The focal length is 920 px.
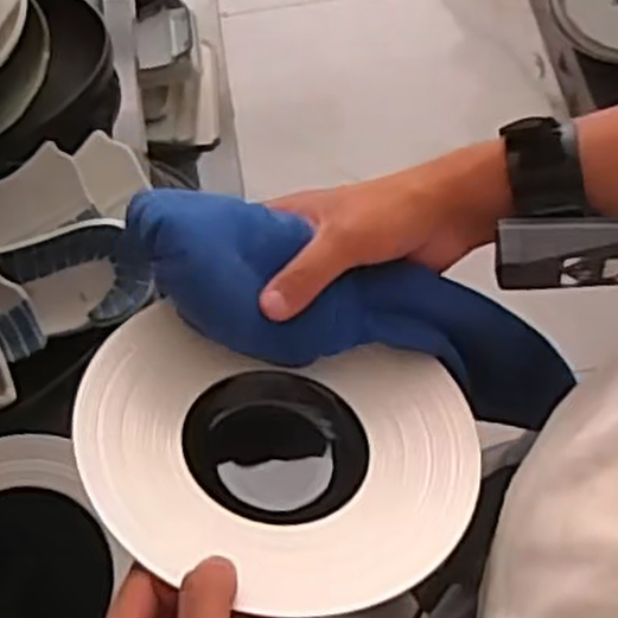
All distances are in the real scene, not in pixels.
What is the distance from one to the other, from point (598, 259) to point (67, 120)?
60.6cm

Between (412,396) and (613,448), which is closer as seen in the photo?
(613,448)

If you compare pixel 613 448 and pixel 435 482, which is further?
pixel 435 482

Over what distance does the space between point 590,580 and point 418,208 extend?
20.3cm

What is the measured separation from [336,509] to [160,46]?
3.640 feet

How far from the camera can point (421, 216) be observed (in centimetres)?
47.7

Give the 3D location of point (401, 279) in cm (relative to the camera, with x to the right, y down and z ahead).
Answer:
(4.9, -1.6, 49.0)

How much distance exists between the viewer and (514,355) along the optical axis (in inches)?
20.20

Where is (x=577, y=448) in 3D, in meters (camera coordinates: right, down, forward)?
(0.116, 0.060, 0.409)

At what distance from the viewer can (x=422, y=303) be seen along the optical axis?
1.622 feet

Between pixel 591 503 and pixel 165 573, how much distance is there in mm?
176

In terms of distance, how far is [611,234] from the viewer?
0.45 metres

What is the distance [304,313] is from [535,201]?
13.0 centimetres

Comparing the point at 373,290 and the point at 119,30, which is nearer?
the point at 373,290

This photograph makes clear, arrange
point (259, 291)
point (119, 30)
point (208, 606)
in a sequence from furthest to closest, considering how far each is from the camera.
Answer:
point (119, 30) > point (259, 291) > point (208, 606)

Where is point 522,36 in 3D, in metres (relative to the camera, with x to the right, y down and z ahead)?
(0.412, -0.528, 1.766)

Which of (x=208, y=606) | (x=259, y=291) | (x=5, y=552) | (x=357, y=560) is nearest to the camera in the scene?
(x=208, y=606)

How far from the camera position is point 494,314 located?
514 millimetres

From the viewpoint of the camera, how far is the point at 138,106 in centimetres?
141.8

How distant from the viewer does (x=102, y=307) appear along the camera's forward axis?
0.78 m

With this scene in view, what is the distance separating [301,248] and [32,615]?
387 mm

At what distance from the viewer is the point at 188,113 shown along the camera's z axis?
1467mm

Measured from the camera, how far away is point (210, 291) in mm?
457
